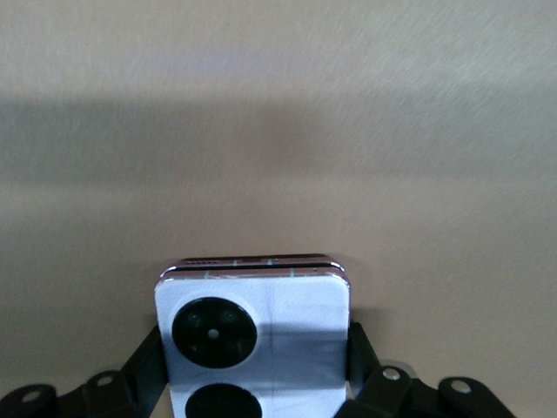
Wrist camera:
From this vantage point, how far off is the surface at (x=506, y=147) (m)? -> 0.124m
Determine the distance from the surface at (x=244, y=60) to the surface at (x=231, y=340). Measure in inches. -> 3.9in
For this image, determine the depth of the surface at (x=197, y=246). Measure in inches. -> 5.3in
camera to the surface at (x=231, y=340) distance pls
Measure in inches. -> 4.9in
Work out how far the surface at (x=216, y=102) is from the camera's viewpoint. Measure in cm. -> 11.8cm
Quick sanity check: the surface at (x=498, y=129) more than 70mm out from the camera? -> yes
